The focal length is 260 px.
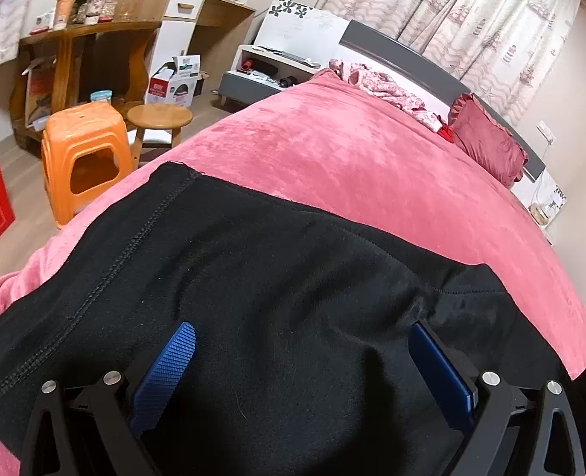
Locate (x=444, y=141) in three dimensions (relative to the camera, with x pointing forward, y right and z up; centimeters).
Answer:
(108.1, 73.4, 48.4)

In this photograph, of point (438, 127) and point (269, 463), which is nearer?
point (269, 463)

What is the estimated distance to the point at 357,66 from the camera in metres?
1.192

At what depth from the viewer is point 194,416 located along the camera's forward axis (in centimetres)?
8.5

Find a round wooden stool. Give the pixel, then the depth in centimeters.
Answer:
(158, 118), 74.0 centimeters

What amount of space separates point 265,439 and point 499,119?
2158mm

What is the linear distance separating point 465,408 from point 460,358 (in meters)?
0.022

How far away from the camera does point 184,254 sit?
0.128 metres

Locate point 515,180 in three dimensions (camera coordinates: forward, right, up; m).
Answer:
(1.437, 1.675, 0.467)

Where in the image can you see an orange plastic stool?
(83, 159)

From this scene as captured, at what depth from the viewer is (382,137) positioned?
0.497 m

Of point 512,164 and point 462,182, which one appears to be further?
point 512,164

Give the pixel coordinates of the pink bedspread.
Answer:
[371,170]

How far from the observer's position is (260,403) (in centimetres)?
9.5

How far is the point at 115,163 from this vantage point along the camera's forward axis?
672 mm

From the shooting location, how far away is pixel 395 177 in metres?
0.357

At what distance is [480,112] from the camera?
1278mm

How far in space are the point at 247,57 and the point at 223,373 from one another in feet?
5.888

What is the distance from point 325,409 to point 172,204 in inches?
5.41

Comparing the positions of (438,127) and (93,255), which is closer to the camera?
(93,255)
